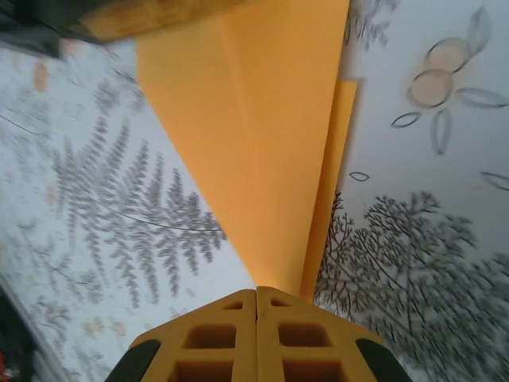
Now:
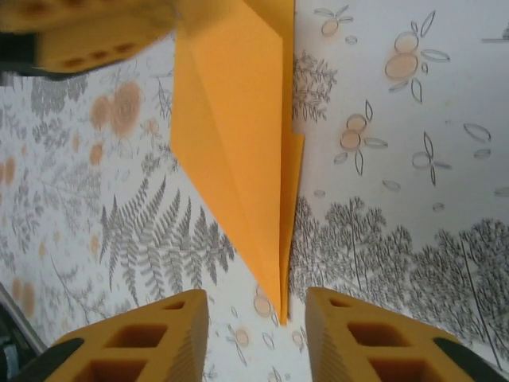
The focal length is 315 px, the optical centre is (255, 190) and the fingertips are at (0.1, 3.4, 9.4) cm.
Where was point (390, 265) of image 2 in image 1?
[470, 310]
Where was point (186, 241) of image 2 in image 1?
[157, 211]
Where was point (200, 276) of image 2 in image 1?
[177, 260]
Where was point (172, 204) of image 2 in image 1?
[137, 159]
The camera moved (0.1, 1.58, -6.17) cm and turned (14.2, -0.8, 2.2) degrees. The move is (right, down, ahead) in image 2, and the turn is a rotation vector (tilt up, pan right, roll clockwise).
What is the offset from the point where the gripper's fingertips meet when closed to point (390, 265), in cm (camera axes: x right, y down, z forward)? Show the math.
In image 1: (470, 310)
Lens distortion: small
With the camera's turn undone = (470, 310) rotated by (-14.2, 0.8, -2.2) degrees = (514, 403)
Parallax in y = 403 − 265 = 138 px
Pixels from centre = 403 − 190 = 213 px
Depth = (focal length × move down − pixels from centre × move ahead) ÷ parallax = (315 × 1.58 − 213 × (-6.17)) ÷ 138 = (497.7 − (-1314.21)) ÷ 138 = 1811.91 ÷ 138 = 13.1 cm
Right of the camera = (x − centre x) × depth ÷ focal length = (390 − 255) × 13.1 ÷ 315 = 5.6 cm
Down from the camera = (y − centre y) × depth ÷ focal length = (265 − 190) × 13.1 ÷ 315 = 3.1 cm
Offset = (right, down, depth) − fingertips = (5.6, 3.1, 13.1) − (0.1, 3.4, 9.4) = (5.5, -0.3, 3.7) cm
Between the fingers? no
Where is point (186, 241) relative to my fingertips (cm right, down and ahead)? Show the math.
In image 1: (157, 211)
Lens distortion: small
With the camera's turn undone = (157, 211) rotated by (-14.2, 0.8, -2.2) degrees = (159, 296)
Parallax in y = 296 − 241 = 55 px
Pixels from centre = 296 − 190 = 106 px
Depth = (focal length × move down − pixels from centre × move ahead) ÷ parallax = (315 × 1.58 − 106 × (-6.17)) ÷ 55 = (497.7 − (-654.02)) ÷ 55 = 1151.72 ÷ 55 = 20.9 cm
Right of the camera = (x − centre x) × depth ÷ focal length = (186 − 255) × 20.9 ÷ 315 = -4.6 cm
Down from the camera = (y − centre y) × depth ÷ focal length = (241 − 190) × 20.9 ÷ 315 = 3.4 cm
Offset = (right, down, depth) − fingertips = (-4.6, 3.4, 20.9) − (0.1, 3.4, 9.4) = (-4.7, 0.0, 11.5) cm
Between the fingers? no
